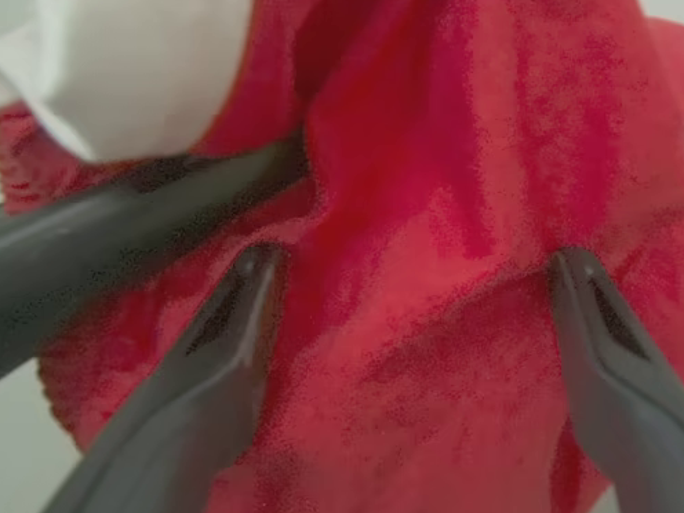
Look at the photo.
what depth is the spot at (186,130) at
approximately 10.1 cm
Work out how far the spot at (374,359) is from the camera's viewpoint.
approximately 10.3 cm
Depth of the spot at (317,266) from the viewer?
approximately 11.0 cm
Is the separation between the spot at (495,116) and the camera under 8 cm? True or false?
false
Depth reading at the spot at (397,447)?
approximately 10.8 cm
